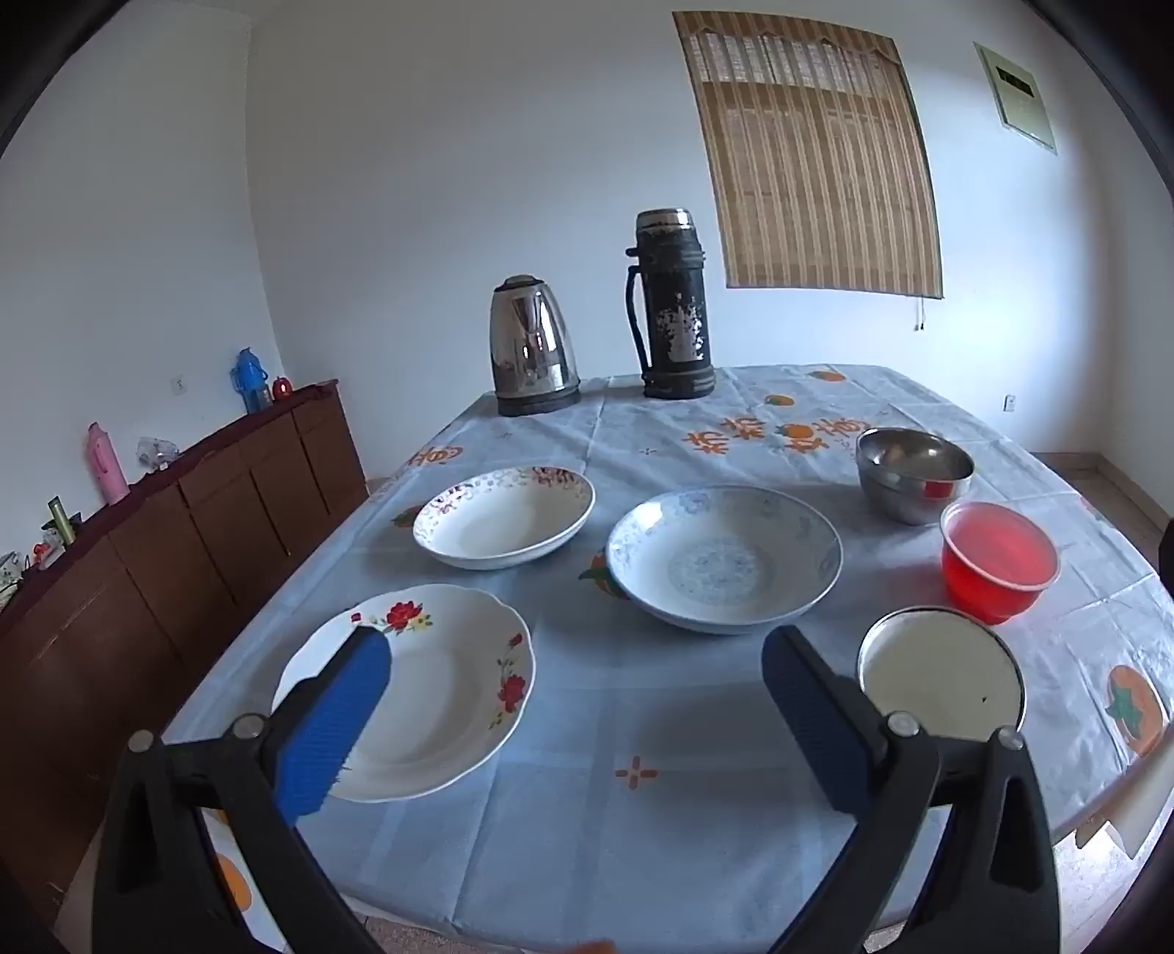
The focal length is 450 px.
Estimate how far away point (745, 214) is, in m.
1.595
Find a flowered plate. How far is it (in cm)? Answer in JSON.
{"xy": [450, 707], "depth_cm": 24.8}
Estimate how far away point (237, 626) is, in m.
1.548
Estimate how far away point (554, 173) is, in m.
1.618
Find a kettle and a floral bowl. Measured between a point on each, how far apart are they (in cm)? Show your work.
Kettle: pixel (536, 379), depth ≈ 77.1 cm
Floral bowl: pixel (499, 518), depth ≈ 46.2 cm
Difference in the image plane ≈ 23.4 cm
Depth difference = 77.1 − 46.2 = 30.9 cm
Straight-line distance = √(difference in the image plane² + depth difference²) = √(23.4² + 30.9²) = 38.8 cm
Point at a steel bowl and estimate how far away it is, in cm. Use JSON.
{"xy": [927, 465], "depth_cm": 34.2}
